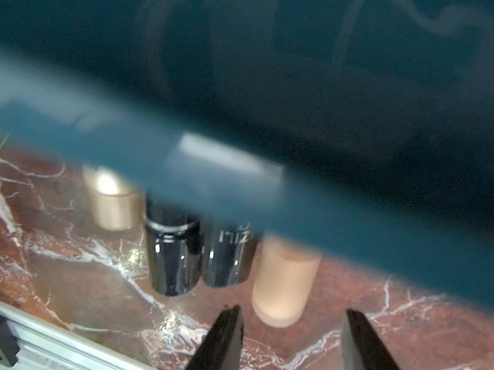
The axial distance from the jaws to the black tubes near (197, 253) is 1.7 centimetres.
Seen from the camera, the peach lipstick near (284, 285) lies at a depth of 9.8 centimetres.
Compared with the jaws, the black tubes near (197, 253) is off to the left.
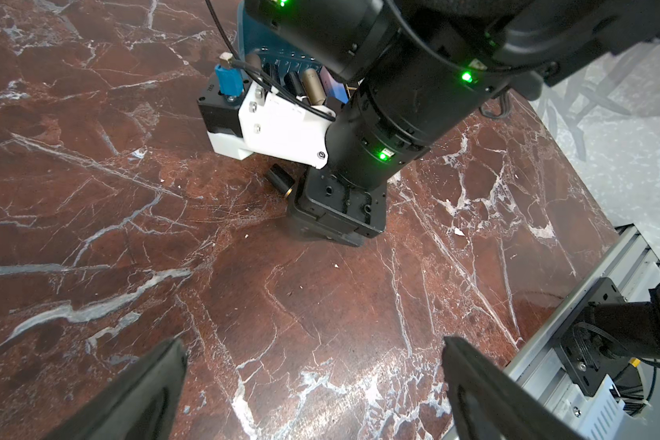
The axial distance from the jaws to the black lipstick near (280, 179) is 19.3 centimetres.
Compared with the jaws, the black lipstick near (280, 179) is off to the left.
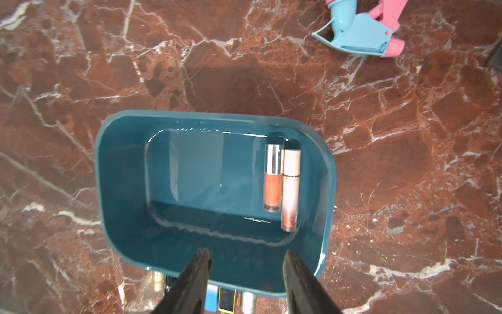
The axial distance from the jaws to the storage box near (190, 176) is 14.4 centimetres.
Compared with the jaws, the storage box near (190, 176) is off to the left.
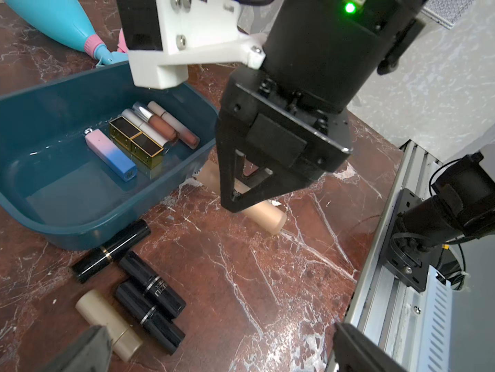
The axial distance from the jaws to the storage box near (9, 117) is 18.4 centimetres.
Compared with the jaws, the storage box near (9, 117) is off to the left.
